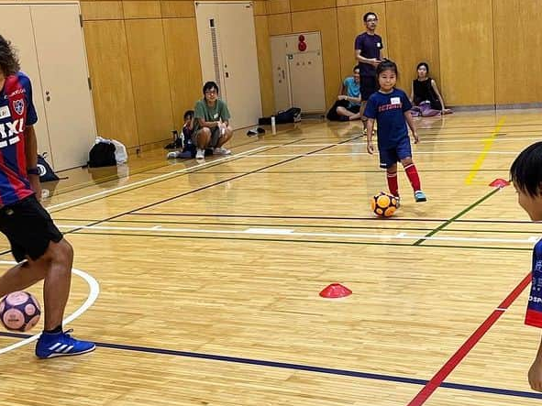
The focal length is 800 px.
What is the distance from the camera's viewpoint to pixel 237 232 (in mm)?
7625

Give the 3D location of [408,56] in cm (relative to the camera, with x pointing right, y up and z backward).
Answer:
(297, 317, -1719)

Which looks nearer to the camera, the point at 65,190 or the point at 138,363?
the point at 138,363

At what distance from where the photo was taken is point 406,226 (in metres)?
7.20

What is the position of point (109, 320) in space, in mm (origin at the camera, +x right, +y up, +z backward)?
(-1082, -787, -5333)

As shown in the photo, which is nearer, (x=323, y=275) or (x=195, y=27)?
(x=323, y=275)

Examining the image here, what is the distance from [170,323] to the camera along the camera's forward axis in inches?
202

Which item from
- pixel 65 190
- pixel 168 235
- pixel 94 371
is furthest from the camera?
pixel 65 190

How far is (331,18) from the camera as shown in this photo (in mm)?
18036

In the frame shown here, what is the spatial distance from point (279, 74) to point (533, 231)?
13.1m

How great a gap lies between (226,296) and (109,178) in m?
7.08

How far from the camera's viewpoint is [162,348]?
470cm

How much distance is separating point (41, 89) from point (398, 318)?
994 cm

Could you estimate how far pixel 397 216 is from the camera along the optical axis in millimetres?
7630

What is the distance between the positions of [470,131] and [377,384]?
10.4 meters

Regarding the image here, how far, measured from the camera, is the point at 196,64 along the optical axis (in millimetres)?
16621

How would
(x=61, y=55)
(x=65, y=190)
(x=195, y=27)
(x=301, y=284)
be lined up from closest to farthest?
1. (x=301, y=284)
2. (x=65, y=190)
3. (x=61, y=55)
4. (x=195, y=27)

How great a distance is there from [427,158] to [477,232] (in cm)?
455

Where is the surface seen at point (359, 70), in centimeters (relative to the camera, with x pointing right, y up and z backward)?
(153, 229, -1369)

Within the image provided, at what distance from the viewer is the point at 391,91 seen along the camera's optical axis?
765 centimetres

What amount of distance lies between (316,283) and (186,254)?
164 cm

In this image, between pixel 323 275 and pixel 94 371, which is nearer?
pixel 94 371

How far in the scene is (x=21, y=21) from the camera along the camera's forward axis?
1287cm
